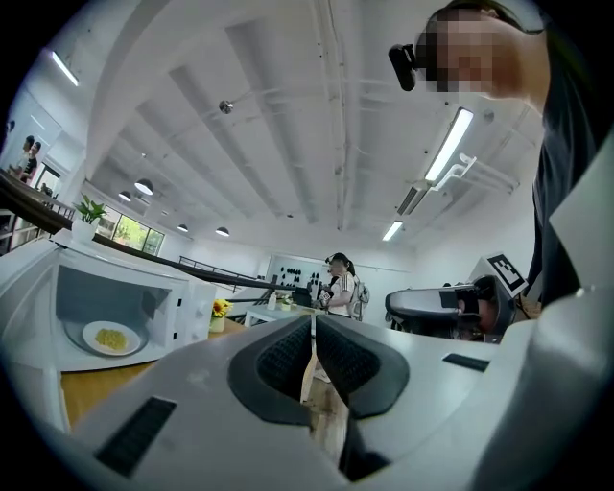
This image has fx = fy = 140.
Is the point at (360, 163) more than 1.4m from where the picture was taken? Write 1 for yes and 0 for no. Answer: 1
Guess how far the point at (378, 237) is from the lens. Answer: About 5.09m.
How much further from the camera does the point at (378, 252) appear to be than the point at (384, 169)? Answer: About 2.43m.
